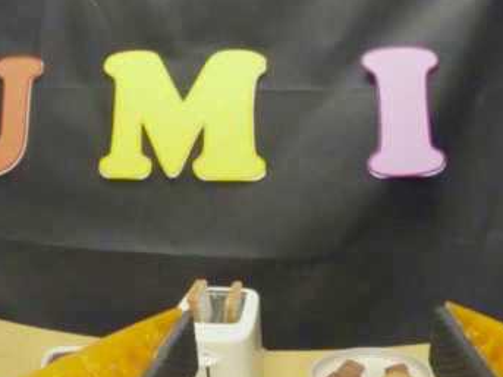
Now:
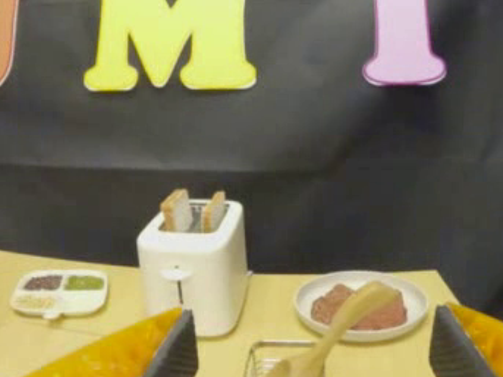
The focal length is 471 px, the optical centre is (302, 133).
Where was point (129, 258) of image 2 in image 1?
hidden
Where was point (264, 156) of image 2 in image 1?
[274, 243]
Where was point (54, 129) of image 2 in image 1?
[69, 211]
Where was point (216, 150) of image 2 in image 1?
[228, 237]
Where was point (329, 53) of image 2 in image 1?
[335, 147]
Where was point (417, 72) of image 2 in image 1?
[418, 165]
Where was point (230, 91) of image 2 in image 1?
[241, 183]
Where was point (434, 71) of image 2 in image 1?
[434, 163]
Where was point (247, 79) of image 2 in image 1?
[257, 172]
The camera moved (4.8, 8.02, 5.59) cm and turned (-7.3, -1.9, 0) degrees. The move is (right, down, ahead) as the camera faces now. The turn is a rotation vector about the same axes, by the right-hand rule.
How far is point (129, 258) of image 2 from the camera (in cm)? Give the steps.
Match in image 1: hidden, so can't triangulate
Depth by eye ≈ 90.8 cm
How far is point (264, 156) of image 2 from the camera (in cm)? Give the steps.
Match in image 1: (274, 243)
Lens distortion: too large to triangulate
Depth by eye ≈ 90.8 cm
